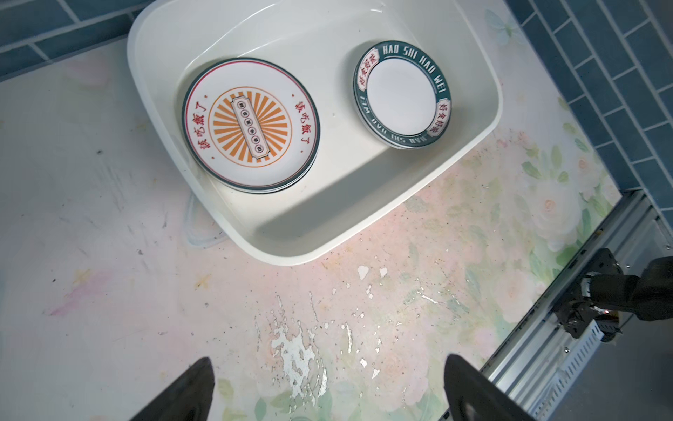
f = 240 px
> Depth of the surface at [330, 100] from the viewer, in cm? A rough figure will do.
40 centimetres
> Which one is more distant from the lens: the surface at [406, 318] or the surface at [151, 354]?
the surface at [406, 318]
> Which one is farther, camera-wise: the surface at [188, 407] or the surface at [459, 281]?
the surface at [459, 281]
> Give the depth of the surface at [119, 51] relative to the camera. Answer in cm. A rough figure will do.
33 centimetres
> The surface at [242, 156] closer than 67 centimetres to the lens?
yes
